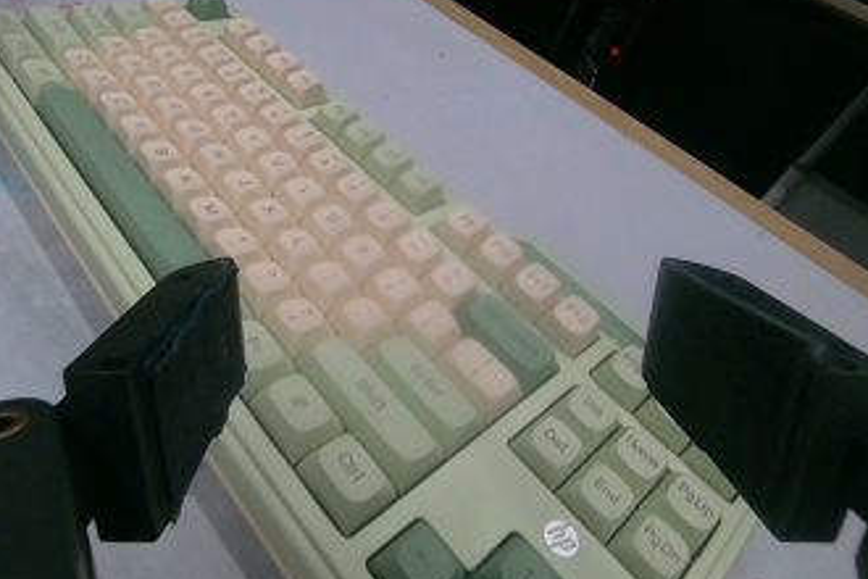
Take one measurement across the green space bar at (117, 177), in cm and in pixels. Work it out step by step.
True span ≈ 1.7 cm
Edge pixels: (95, 195), (133, 165)
Span in pixels = √((133 - 95)² + (195 - 165)²) = 48 px
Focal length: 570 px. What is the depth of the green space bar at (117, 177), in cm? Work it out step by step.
Distance from the camera = focal length · true span / span in pixels = 570 · 1.7 / 48 = 20.2 cm
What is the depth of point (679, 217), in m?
0.37
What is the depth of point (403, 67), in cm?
41.7
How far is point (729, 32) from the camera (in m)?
1.54
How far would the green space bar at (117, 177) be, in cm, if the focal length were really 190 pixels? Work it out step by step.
Distance from the camera = focal length · true span / span in pixels = 190 · 1.7 / 48 = 6.7 cm
